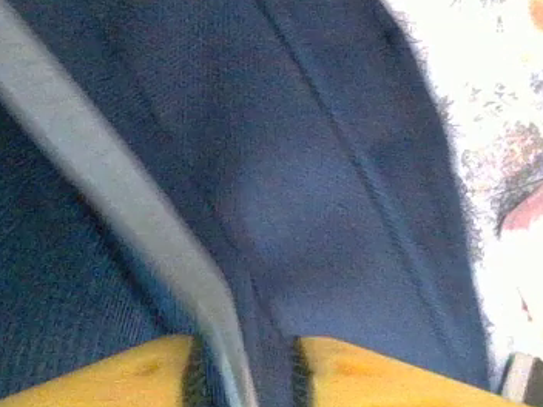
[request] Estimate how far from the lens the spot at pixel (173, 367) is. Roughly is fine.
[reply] The camera is 8 centimeters from the spot at pixel (173, 367).
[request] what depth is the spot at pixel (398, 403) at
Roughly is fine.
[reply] About 7 centimeters.
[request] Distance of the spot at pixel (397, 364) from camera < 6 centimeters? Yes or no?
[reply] no
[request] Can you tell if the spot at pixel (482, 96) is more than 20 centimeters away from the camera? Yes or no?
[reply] yes
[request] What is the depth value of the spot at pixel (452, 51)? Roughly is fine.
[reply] Around 43 centimeters.
